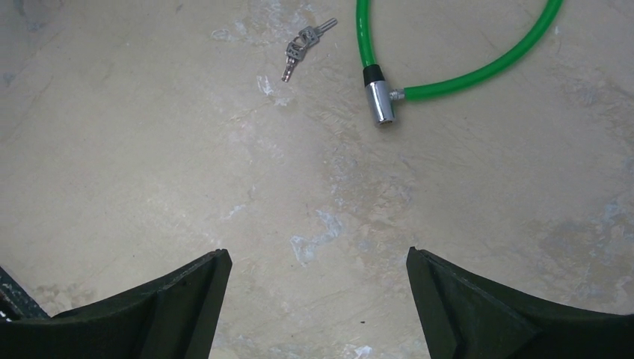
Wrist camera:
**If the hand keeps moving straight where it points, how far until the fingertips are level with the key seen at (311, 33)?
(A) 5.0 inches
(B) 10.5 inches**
(B)

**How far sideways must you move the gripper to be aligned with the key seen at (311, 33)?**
left: 0.2 inches

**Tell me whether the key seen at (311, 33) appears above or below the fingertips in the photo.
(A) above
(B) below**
(A)

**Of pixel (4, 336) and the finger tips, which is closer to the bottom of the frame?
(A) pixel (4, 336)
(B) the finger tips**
(A)

